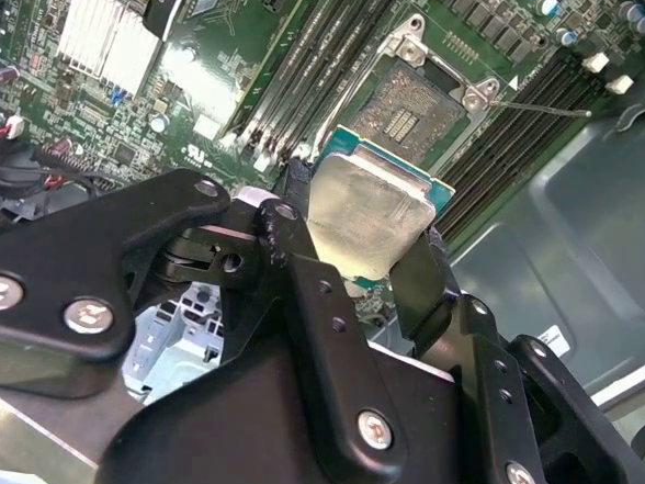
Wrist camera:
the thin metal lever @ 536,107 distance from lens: 25 centimetres.
